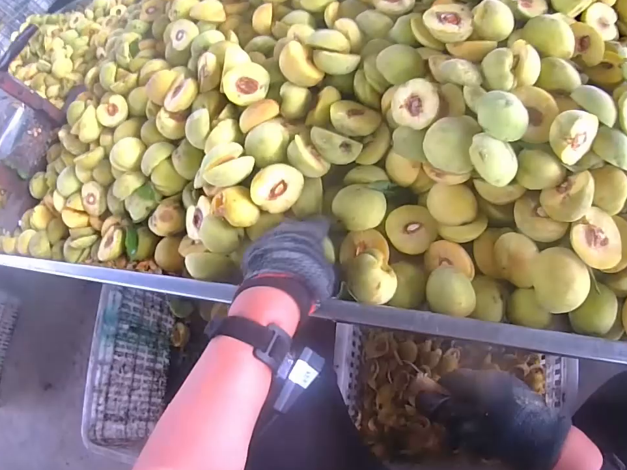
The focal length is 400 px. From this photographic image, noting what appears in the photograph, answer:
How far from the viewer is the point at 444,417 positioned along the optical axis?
1.035ft

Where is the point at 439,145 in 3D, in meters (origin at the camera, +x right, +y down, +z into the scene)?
(0.128, -0.094, 0.391)

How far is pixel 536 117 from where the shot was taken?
0.35m

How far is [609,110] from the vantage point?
0.32m

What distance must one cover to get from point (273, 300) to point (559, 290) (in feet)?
0.90

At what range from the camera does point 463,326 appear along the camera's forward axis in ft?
1.22

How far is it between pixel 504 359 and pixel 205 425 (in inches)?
20.02

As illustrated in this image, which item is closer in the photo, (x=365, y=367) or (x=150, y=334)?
(x=365, y=367)

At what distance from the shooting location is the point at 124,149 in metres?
0.57

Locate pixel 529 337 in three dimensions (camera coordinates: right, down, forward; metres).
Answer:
(0.215, 0.092, 0.346)

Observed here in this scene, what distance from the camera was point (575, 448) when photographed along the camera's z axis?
23.7 cm

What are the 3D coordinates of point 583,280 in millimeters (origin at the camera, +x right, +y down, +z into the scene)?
(267, 33, 330)

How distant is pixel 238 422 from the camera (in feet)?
0.99

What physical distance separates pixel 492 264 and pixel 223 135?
361 mm

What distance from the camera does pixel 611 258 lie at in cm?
32.1

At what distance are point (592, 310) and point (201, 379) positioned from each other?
0.40 m

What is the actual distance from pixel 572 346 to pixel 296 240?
305 mm

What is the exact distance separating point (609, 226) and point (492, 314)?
0.534 ft

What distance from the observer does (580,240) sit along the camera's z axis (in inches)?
13.10
